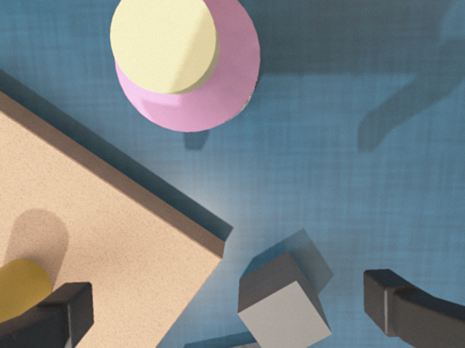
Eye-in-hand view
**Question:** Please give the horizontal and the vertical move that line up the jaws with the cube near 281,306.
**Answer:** right 3.2 cm, down 3.6 cm

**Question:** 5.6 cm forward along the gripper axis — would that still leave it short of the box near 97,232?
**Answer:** yes

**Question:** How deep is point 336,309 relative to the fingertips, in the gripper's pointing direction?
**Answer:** approximately 11.2 cm

